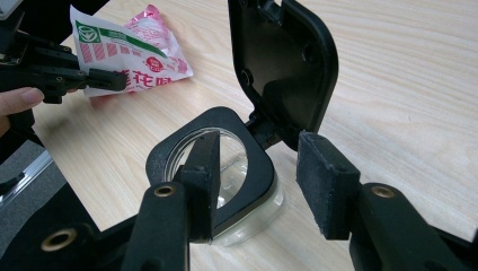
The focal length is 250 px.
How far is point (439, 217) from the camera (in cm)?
17.8
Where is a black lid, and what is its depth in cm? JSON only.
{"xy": [285, 60], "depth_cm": 10.5}
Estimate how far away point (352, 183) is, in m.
0.071
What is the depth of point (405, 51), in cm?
24.5
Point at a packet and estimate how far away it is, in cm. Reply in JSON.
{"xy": [134, 49], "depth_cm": 28.2}
